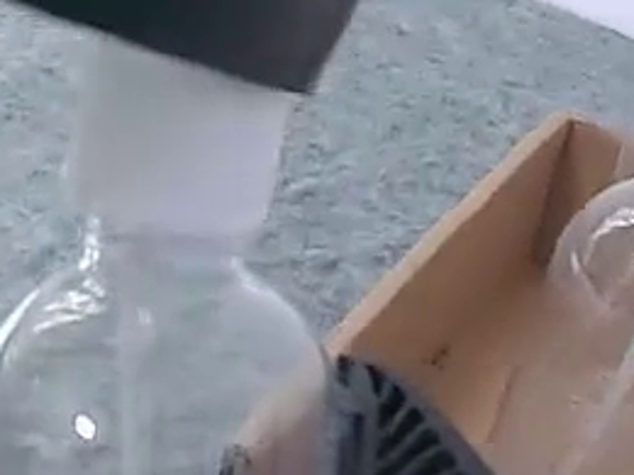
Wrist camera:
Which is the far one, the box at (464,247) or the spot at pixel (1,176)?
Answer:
the spot at pixel (1,176)
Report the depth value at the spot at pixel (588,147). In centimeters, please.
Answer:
29.0 cm
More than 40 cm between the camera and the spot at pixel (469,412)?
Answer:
no
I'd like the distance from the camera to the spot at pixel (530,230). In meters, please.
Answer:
0.303 m
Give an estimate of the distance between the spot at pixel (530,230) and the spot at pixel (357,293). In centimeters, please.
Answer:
4.9 cm
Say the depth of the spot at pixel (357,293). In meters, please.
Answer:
0.302 m
